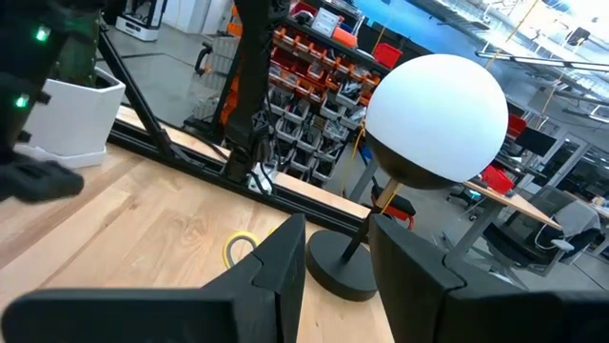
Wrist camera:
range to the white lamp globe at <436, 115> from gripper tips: 344mm
